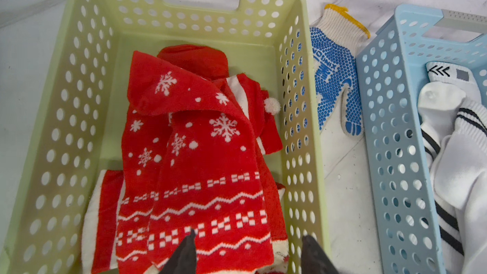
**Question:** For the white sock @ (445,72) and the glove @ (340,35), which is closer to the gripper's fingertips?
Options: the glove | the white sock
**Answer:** the glove

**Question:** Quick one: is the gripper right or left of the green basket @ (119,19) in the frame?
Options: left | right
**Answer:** right

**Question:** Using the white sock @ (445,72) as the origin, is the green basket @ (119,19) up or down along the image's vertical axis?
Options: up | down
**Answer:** up

